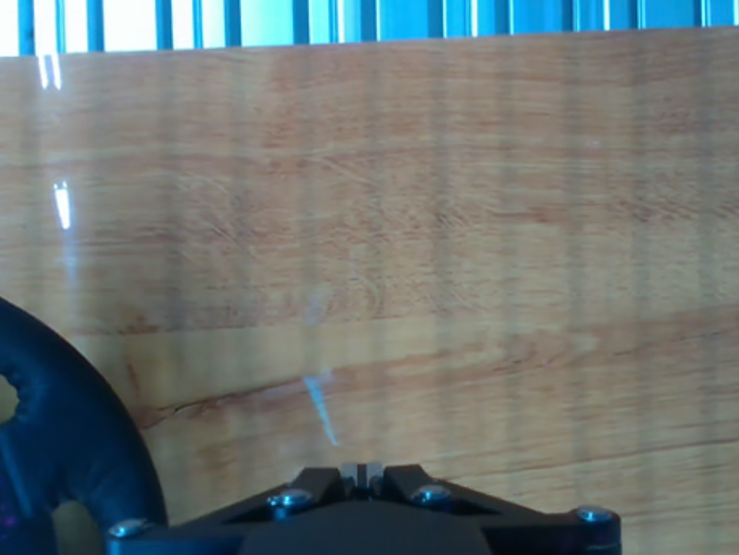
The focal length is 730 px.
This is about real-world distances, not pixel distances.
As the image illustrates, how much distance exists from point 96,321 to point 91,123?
0.378ft

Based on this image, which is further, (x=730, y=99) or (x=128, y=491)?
(x=730, y=99)

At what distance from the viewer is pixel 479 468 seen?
0.440 metres

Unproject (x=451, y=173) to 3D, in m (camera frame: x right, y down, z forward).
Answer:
(0.050, -0.062, 0.438)

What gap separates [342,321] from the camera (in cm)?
43.7

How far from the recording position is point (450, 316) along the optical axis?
0.439 m

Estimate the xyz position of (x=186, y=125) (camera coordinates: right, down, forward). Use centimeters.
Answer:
(-10.7, -8.9, 43.1)

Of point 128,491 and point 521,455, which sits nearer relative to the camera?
point 128,491

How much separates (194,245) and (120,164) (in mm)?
64

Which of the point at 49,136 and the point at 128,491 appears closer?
the point at 128,491

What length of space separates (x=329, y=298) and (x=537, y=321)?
127mm

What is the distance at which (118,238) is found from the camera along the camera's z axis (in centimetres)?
43.0

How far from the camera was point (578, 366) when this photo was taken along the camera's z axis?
0.443m

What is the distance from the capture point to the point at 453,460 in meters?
0.440

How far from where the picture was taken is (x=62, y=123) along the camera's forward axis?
16.83 inches

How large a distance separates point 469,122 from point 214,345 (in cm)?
20.2

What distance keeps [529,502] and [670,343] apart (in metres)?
0.129

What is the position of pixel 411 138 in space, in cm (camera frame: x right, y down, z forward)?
(2.5, -8.3, 43.6)

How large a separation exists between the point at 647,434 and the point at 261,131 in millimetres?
296

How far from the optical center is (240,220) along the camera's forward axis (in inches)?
17.06

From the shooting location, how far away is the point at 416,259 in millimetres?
438
